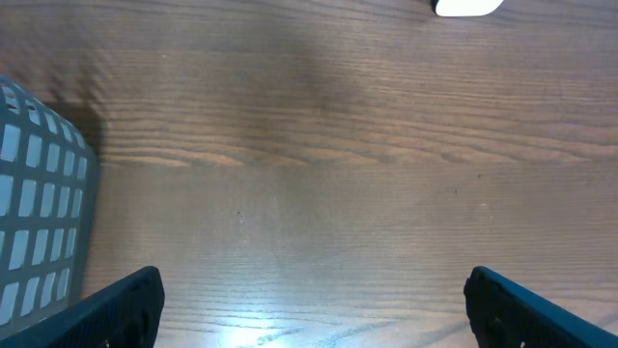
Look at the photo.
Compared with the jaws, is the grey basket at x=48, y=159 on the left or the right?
left
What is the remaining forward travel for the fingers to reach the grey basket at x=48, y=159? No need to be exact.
0.16 meters
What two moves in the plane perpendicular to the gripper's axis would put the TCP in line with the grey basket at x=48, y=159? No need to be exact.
0.21 meters to the left and 0.03 meters down
